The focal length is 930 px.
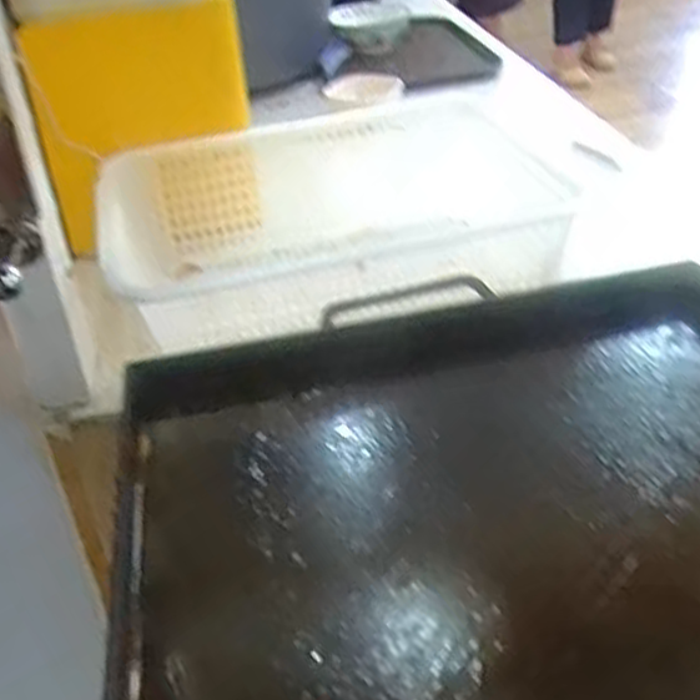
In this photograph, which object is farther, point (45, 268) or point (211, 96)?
point (211, 96)

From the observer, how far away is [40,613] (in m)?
1.07

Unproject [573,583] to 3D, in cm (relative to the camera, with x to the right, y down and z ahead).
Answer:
(13.2, 13.8, 55.1)

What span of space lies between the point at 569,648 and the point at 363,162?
67.9cm

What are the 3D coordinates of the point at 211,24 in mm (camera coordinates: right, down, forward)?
(-160, -375, 1058)

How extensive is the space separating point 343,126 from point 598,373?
1.518ft

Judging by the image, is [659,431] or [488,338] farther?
[488,338]

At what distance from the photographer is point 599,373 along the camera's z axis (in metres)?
0.73

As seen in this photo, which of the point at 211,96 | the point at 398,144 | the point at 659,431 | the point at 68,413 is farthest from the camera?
the point at 211,96

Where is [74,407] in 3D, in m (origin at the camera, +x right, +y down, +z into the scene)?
(-0.253, 0.052, 0.860)

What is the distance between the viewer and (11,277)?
0.71 m

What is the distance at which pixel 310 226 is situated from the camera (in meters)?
1.08

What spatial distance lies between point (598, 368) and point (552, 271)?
149mm

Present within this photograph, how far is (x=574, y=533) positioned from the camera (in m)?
0.58

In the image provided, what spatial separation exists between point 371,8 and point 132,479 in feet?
4.46

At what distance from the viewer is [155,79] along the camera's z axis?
109.7 cm

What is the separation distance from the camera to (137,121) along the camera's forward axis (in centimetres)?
116.8

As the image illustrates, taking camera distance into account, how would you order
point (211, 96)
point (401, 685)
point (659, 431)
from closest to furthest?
point (401, 685) → point (659, 431) → point (211, 96)

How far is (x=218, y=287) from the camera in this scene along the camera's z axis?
0.78 m

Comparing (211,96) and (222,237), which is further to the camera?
(211,96)

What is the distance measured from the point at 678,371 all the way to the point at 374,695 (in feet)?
1.23

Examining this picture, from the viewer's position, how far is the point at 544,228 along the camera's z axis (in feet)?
2.70

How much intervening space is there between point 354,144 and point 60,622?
0.65 meters
